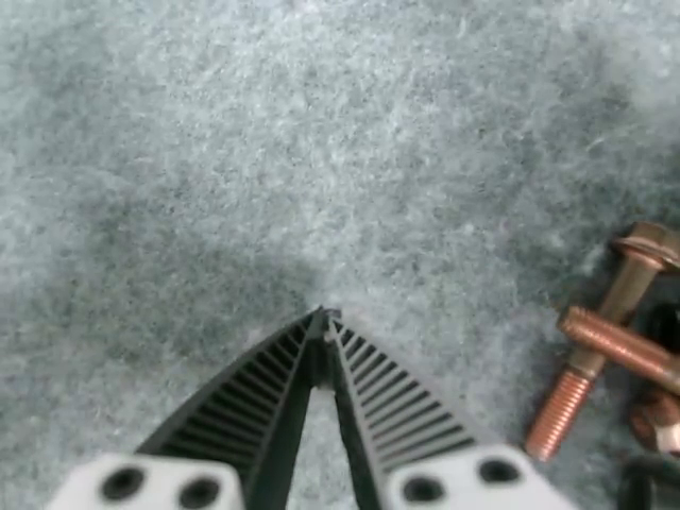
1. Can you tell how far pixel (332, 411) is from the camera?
That's 14.7 cm.
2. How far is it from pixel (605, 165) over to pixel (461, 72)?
I get 5.5 cm.
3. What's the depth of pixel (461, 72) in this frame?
That's 16.0 cm.
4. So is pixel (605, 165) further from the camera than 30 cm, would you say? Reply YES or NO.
NO
